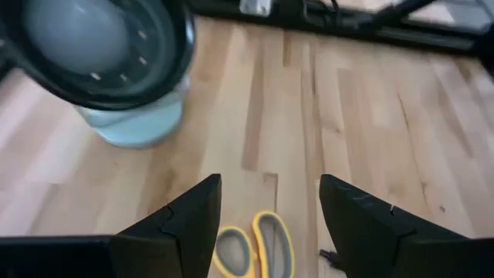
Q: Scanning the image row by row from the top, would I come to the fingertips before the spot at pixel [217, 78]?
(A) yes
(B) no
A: (B) no
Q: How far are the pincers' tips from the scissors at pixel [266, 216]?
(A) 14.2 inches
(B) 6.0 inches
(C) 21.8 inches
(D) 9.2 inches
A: (B) 6.0 inches
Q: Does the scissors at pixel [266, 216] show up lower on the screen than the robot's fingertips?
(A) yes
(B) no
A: (A) yes
